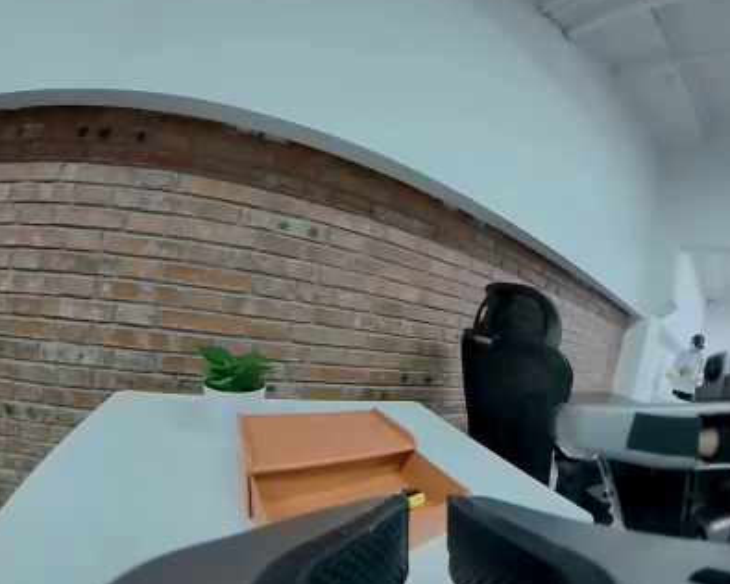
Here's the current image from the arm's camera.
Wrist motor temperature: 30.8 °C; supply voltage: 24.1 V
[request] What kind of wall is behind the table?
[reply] The wall behind the table is brick, with a plain white section above it.
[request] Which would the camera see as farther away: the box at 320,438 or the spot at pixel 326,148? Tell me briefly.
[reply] The spot at pixel 326,148.
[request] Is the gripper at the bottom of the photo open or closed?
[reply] Open
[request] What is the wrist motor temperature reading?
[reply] 30.8 °C
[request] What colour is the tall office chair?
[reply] Black
